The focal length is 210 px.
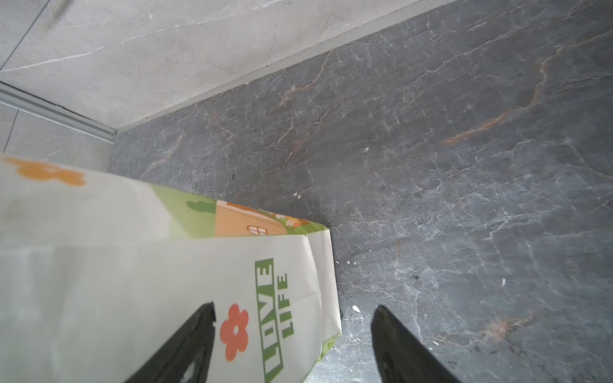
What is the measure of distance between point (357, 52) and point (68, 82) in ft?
2.08

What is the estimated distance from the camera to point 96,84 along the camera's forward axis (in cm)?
49.1

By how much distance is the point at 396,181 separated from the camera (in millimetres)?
247

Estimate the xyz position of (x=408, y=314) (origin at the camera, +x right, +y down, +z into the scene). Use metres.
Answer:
(0.117, 0.117, 0.217)

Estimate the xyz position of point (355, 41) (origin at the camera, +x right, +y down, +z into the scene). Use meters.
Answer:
(0.091, -0.205, 0.311)

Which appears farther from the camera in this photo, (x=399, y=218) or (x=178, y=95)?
(x=178, y=95)

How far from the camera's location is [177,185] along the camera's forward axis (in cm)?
44.5

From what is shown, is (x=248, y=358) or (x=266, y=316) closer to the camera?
(x=248, y=358)

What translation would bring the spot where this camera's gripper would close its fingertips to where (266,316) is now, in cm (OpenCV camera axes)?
(-1.7, 2.7, 4.7)

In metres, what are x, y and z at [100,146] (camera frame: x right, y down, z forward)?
(-0.612, -0.137, 0.682)

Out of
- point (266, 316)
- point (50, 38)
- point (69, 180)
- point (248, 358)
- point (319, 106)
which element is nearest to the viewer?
point (69, 180)

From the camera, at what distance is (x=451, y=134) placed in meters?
0.23

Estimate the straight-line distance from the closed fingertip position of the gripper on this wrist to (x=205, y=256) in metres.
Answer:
0.05

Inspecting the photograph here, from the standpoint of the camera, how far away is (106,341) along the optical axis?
0.246 feet

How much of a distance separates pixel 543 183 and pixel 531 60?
0.12 meters

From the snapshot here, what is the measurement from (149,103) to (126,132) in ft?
0.46

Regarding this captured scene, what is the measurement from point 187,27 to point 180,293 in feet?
1.33

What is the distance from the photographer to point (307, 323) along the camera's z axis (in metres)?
0.18

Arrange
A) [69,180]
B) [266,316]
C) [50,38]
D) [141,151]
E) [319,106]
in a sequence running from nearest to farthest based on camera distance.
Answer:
[69,180] < [266,316] < [319,106] < [50,38] < [141,151]

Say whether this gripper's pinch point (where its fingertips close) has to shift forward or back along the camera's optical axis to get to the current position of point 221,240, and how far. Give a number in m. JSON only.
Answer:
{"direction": "forward", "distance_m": 0.034}

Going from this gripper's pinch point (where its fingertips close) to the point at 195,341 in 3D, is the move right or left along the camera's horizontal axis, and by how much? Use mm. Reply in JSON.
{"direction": "left", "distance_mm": 32}

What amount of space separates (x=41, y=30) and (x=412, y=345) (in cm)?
63.6

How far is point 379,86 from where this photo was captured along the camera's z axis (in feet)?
0.92

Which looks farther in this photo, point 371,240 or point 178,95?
point 178,95

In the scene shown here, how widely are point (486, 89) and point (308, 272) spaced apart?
255 mm

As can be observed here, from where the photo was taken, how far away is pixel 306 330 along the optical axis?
178mm

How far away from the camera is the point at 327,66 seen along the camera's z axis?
1.066ft
